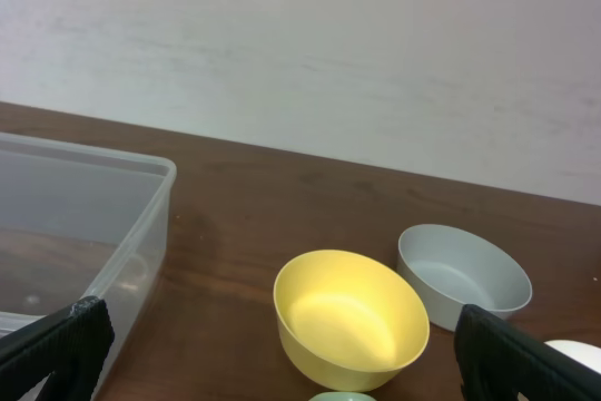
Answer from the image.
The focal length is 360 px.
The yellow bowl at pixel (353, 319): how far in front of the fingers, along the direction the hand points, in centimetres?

17.3 centimetres or so.

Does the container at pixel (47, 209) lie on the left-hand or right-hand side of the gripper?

Going by the photo, left.

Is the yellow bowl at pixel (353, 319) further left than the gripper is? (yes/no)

no

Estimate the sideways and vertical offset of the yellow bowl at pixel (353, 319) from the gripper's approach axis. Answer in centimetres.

You'd move 6.6 centimetres right and 15.6 centimetres down.

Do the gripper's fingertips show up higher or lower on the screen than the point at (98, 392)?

The gripper's fingertips are higher in the picture.

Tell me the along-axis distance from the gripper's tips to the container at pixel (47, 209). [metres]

0.233 metres ahead.

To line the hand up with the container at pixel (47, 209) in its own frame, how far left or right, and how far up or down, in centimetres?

Move 22.0 centimetres left and 8.0 centimetres down.

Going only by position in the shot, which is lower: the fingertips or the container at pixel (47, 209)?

The fingertips are lower in the shot.

